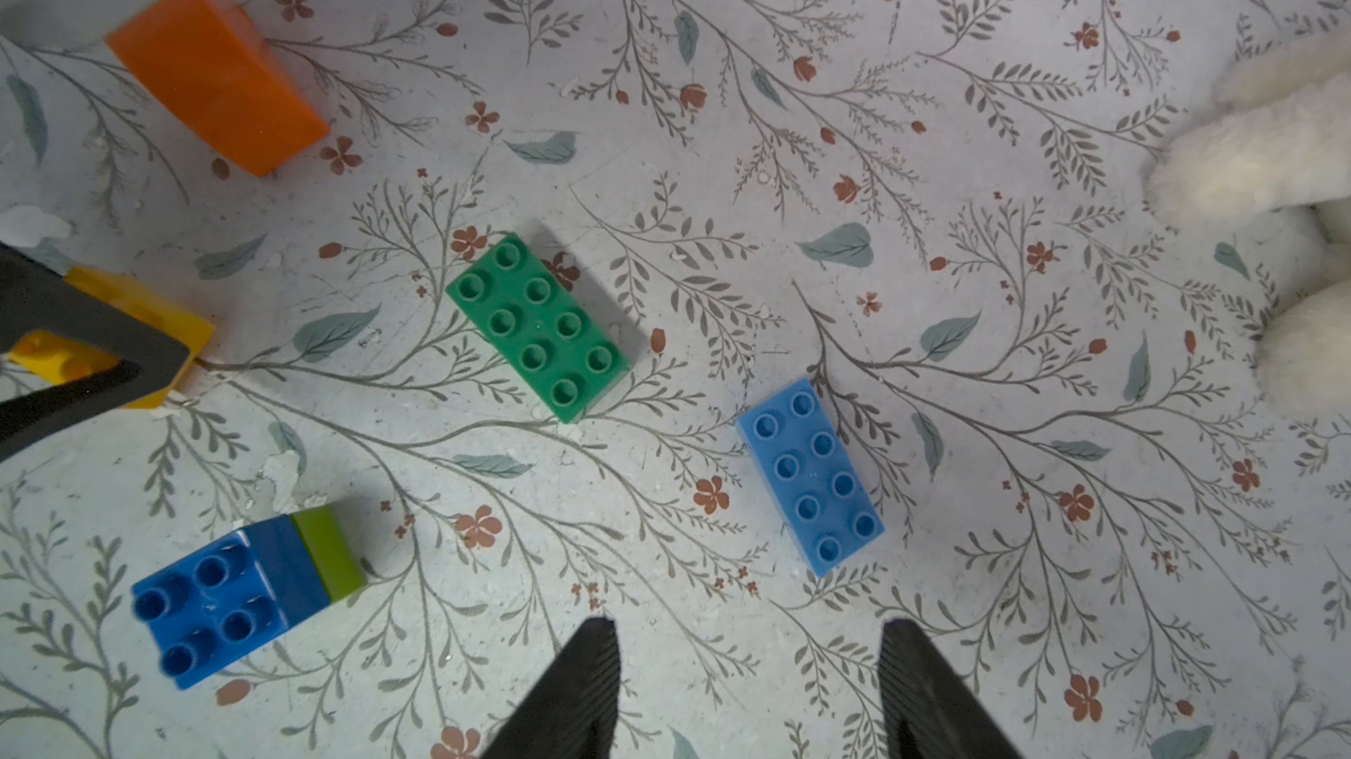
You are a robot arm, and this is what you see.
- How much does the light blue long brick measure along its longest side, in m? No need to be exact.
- Looks like 0.06 m.
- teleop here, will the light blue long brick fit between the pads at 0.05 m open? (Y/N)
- Y
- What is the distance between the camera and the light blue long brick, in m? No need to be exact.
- 0.20 m, roughly.
